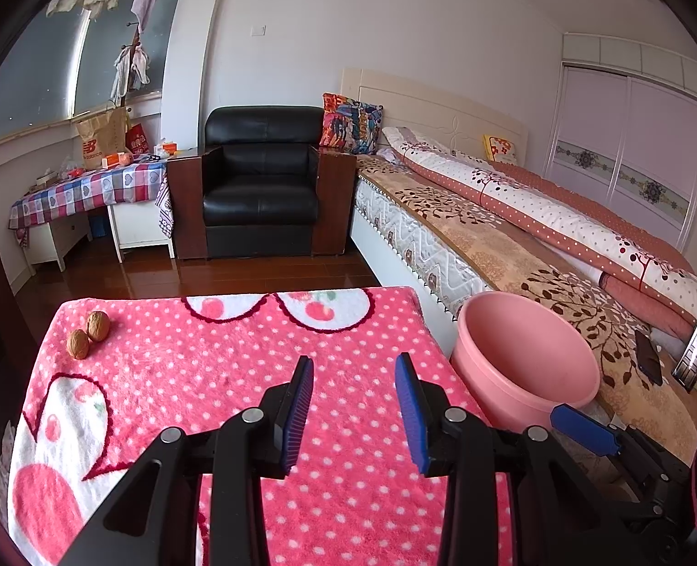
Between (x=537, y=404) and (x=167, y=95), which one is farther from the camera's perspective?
(x=167, y=95)

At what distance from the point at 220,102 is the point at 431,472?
206.2cm

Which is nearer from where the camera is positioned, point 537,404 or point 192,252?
point 537,404

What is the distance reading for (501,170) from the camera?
61.52 inches

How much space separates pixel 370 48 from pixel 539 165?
2.035 metres

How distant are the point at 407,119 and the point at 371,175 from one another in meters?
0.891

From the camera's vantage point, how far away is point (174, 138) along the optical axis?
1.411 metres

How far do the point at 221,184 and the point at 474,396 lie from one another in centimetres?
143.8

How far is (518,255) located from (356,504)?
2.022ft

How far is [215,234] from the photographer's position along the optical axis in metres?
1.251

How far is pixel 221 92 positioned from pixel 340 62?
81.4 cm

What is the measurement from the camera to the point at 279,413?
7.7cm

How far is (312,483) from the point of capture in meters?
0.175

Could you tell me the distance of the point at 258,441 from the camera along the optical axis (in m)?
0.067

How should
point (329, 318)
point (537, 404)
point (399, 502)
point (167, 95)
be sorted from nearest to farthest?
1. point (399, 502)
2. point (537, 404)
3. point (329, 318)
4. point (167, 95)

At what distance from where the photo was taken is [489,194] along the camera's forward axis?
32.58 inches

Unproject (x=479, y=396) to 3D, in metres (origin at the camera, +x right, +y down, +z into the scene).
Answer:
(0.145, 0.125, 0.269)

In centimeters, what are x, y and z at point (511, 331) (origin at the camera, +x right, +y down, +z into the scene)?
(26.3, 7.7, 39.6)

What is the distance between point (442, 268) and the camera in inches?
28.75

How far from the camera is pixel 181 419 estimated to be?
0.196 meters

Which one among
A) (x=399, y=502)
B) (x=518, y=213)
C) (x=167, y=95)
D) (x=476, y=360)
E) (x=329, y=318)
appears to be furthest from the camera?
(x=167, y=95)

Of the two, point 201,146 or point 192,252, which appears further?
point 201,146

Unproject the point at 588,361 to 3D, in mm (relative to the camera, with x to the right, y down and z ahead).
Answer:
(337, 108, 276)
